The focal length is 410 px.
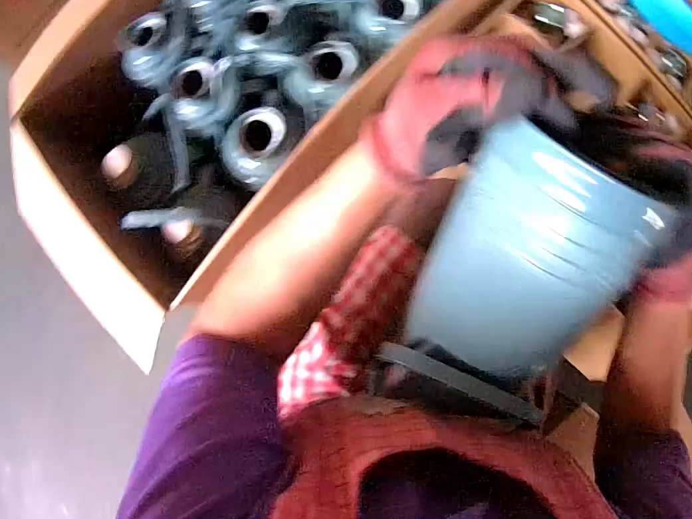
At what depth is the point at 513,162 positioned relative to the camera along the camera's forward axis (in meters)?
0.193

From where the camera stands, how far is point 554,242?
0.193 metres

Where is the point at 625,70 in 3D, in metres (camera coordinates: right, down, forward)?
(0.431, -0.299, 0.489)

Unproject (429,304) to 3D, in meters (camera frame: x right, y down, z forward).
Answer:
(0.059, 0.032, 0.288)

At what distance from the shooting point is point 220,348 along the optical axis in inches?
10.13

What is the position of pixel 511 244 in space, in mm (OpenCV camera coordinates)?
(89, -8, 211)

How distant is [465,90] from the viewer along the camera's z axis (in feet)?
0.606

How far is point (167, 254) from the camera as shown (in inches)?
19.46

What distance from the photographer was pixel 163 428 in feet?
0.678

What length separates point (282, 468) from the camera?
205mm

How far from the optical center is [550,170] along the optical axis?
17.9 cm

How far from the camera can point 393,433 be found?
0.744 ft
